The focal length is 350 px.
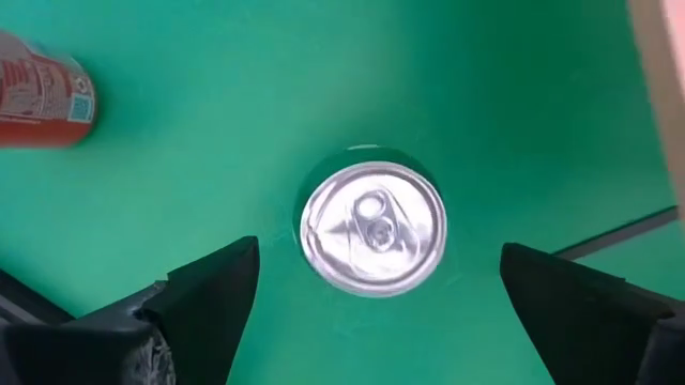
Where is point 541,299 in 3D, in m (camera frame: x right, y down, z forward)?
(0.049, 0.026, 0.086)

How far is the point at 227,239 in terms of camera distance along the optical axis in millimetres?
250

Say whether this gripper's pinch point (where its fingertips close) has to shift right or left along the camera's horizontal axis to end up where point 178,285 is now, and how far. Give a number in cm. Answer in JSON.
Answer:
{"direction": "left", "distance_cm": 4.5}

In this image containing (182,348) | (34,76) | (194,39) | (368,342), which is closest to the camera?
(182,348)

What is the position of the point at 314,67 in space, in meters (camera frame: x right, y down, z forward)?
(-0.021, -0.088, 0.239)

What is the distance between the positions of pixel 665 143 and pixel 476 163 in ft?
0.487

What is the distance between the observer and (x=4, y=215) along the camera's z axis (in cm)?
23.8

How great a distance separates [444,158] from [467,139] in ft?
0.070

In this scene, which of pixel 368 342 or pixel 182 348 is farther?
pixel 368 342

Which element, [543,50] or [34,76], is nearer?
[34,76]

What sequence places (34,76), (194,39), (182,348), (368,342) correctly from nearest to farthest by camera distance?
(182,348) < (34,76) < (194,39) < (368,342)

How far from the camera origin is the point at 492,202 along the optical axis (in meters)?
0.260

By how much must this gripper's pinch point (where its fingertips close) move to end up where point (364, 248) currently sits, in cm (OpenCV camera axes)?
(-0.3, 0.0, 1.8)

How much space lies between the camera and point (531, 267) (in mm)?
88

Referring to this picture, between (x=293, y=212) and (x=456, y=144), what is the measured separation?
0.420ft

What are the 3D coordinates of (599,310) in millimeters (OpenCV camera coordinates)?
(51, 23, 68)

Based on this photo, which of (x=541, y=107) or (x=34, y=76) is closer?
(x=34, y=76)

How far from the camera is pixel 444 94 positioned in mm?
247

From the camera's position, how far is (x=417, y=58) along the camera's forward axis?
24.2 cm

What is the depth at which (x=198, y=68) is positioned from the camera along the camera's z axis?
234mm

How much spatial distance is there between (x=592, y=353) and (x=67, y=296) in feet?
1.020

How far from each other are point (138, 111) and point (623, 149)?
1.163 ft

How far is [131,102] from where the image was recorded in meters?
0.233

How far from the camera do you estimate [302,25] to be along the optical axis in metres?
0.235

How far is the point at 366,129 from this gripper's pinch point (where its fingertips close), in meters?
0.152

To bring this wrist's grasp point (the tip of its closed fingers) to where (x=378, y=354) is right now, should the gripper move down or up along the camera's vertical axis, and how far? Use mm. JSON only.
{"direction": "down", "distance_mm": 105}
